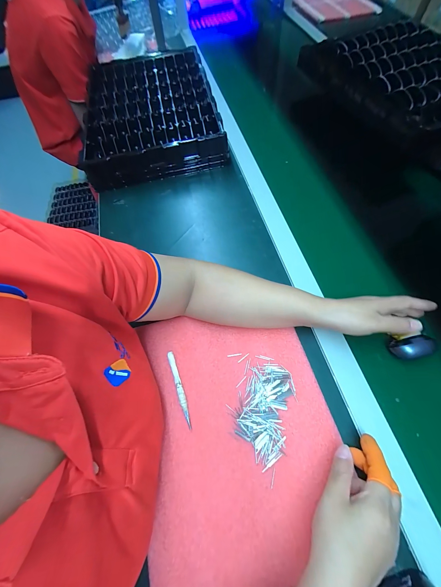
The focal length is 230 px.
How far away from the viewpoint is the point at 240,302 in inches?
13.48

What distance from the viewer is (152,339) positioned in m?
0.38

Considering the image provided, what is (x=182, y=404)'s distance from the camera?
331 mm

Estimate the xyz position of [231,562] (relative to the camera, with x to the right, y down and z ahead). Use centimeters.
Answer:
(1.3, 30.3, 26.3)

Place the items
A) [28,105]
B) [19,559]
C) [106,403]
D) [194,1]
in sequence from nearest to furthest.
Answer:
[19,559]
[106,403]
[28,105]
[194,1]

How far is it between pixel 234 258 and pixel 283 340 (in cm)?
18.8

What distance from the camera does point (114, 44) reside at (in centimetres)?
94.0

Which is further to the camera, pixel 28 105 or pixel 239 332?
pixel 28 105

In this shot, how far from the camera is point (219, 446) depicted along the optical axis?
1.031 feet

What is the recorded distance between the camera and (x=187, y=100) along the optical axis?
0.65 metres

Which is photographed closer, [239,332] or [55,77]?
[239,332]

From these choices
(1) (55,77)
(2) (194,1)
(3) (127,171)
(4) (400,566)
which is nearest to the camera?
(4) (400,566)

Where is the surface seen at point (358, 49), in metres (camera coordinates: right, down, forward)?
(0.368, -0.652, 0.623)

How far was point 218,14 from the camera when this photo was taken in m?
1.12

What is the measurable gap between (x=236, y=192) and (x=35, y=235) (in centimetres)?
43.3

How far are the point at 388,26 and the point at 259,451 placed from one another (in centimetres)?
109.6

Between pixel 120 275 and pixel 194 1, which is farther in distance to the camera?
pixel 194 1

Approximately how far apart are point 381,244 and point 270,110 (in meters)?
0.67

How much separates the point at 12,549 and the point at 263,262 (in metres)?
0.44

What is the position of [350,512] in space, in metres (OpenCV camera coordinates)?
(0.125, 0.211, 0.224)

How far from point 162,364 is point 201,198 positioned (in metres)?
0.38

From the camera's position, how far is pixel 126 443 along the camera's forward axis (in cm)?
23.3

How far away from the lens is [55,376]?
17.7 cm
